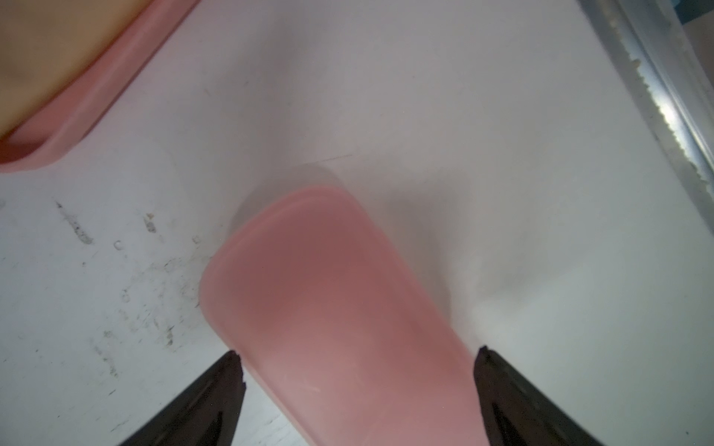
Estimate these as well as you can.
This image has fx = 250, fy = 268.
Tell me the gap between the fingertips and the pink pencil case located at (313, 298).
[a] 31 millimeters
[b] 65 millimeters
Answer:
[a] 31 millimeters
